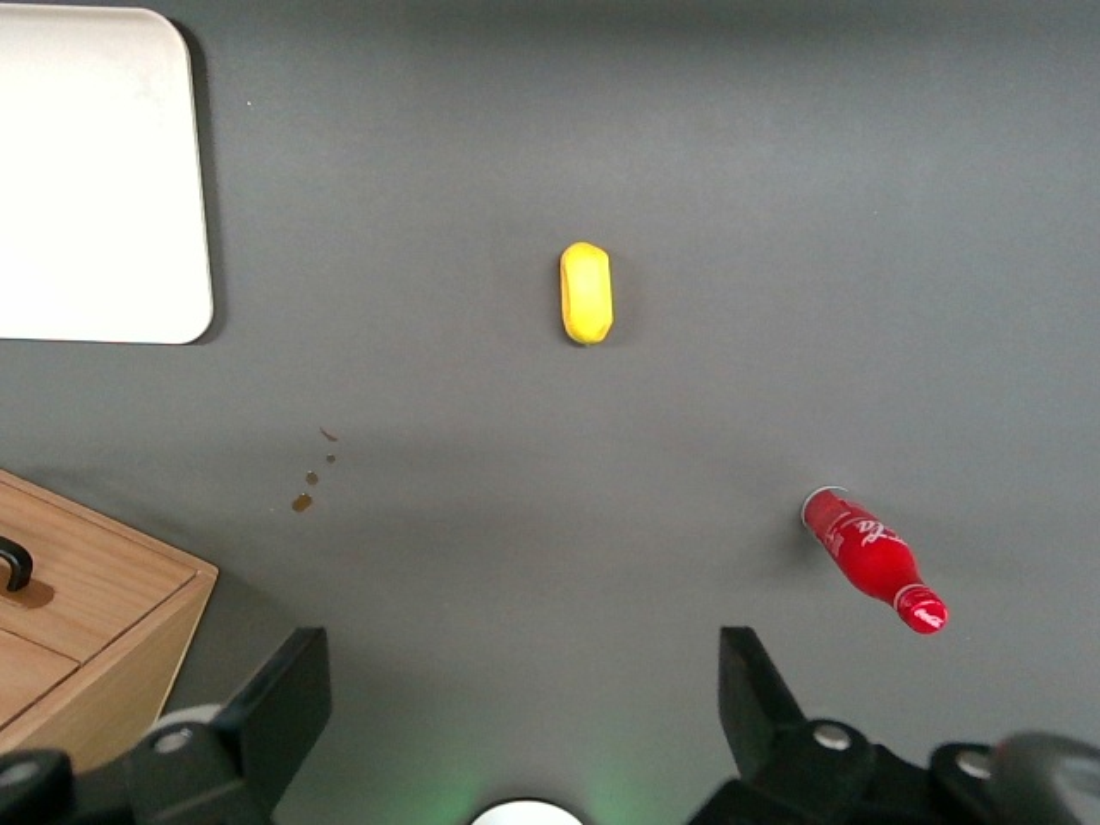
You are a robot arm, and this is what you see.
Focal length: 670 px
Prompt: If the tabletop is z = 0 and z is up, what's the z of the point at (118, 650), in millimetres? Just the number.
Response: 140

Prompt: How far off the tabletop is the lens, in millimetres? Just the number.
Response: 586

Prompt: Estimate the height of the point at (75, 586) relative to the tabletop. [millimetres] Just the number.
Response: 98

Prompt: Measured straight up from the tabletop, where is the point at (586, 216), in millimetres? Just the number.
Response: 0

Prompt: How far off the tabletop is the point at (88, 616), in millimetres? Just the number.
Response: 122

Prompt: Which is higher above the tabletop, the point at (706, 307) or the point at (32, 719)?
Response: point at (32, 719)

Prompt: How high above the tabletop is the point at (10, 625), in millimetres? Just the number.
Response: 157

